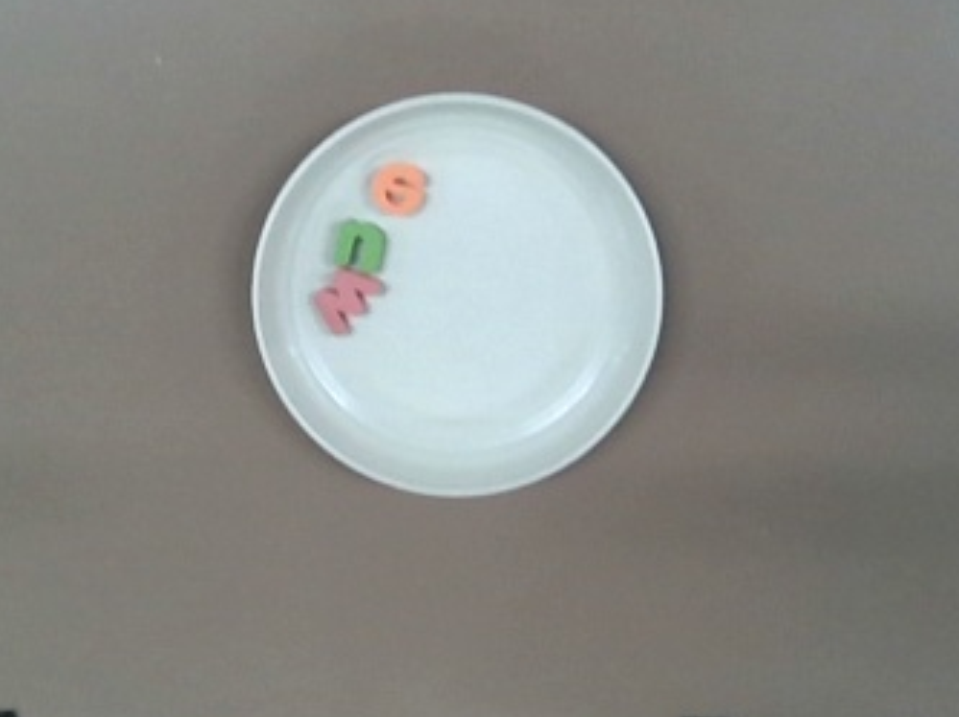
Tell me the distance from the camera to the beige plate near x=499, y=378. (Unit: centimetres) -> 57.0
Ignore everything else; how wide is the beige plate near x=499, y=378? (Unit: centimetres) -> 20.0
